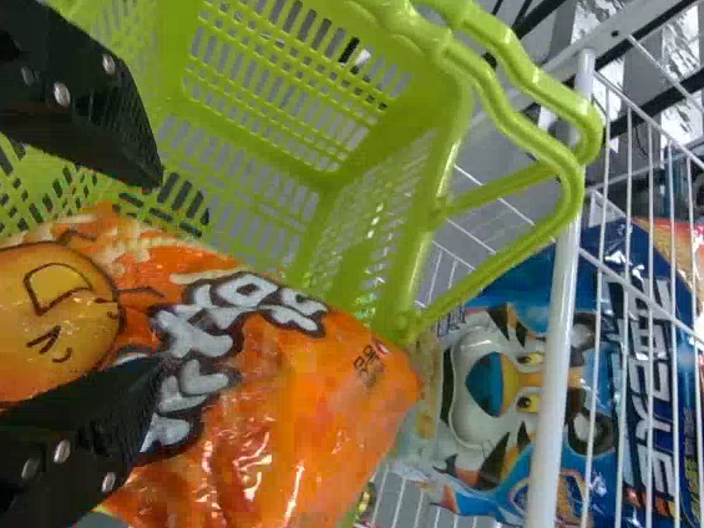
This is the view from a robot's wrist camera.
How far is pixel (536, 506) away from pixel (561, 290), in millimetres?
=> Best guess: 108 millimetres.
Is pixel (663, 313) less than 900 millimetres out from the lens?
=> yes
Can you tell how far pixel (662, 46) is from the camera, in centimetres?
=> Close to 309.9 centimetres.
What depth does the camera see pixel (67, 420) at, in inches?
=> I'd estimate 4.6 inches.
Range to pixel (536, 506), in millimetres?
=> 208 millimetres or so.
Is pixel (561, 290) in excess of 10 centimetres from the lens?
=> yes
